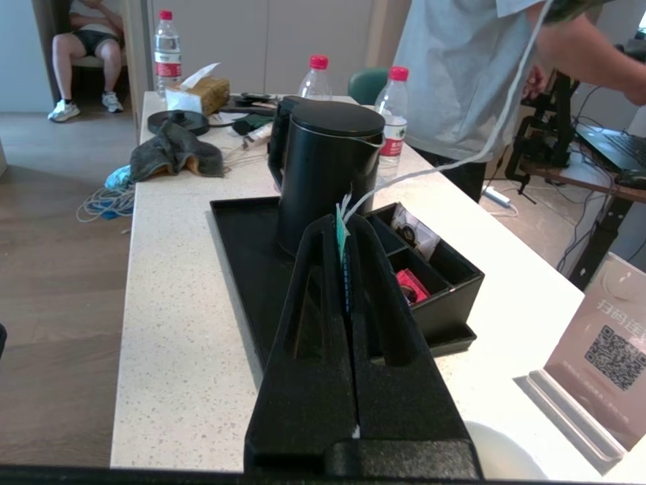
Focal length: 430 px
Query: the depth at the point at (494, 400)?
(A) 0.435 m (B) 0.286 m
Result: A
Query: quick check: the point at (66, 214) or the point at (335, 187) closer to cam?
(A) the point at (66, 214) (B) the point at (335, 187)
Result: B
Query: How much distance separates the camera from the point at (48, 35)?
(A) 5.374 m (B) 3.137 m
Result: B
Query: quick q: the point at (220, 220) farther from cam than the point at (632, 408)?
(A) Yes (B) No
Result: A
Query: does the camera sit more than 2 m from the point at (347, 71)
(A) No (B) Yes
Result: B
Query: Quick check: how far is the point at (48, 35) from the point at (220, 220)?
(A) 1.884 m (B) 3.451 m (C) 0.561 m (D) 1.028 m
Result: B
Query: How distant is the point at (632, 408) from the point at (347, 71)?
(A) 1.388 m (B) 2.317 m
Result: B
